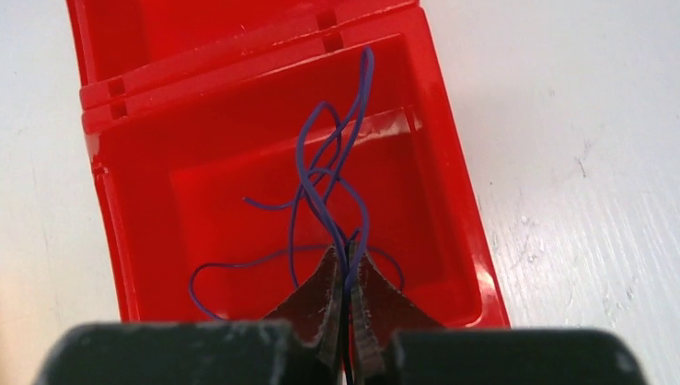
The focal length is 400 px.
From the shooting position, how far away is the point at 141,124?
177mm

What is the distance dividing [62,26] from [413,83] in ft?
0.83

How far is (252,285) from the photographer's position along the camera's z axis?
0.22 m

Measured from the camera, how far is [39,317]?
9.88 inches

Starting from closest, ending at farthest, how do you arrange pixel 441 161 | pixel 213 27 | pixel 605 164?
pixel 441 161, pixel 605 164, pixel 213 27

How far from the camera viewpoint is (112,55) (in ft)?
0.75

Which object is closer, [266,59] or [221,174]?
[266,59]

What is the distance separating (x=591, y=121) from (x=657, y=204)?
53mm

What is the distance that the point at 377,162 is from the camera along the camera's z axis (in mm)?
215

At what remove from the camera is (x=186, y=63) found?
168mm

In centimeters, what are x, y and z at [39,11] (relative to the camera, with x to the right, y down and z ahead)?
(-20.4, -12.2, 27.6)

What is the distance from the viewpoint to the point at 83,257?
0.25 meters

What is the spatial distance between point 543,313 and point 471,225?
9.3 centimetres

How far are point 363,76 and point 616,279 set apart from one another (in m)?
0.16

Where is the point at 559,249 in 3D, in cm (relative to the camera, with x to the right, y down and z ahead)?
(11.4, 2.9, 20.1)

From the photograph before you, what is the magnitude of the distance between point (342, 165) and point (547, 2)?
144 millimetres

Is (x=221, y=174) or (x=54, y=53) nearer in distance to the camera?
(x=221, y=174)

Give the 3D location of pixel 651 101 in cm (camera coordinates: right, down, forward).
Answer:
(16.1, -4.7, 20.0)

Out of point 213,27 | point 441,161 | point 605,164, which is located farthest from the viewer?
point 213,27

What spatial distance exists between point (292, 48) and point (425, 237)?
11.4 centimetres

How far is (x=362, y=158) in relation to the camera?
8.54 inches

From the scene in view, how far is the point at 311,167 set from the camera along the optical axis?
0.22m

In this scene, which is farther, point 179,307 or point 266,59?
point 179,307
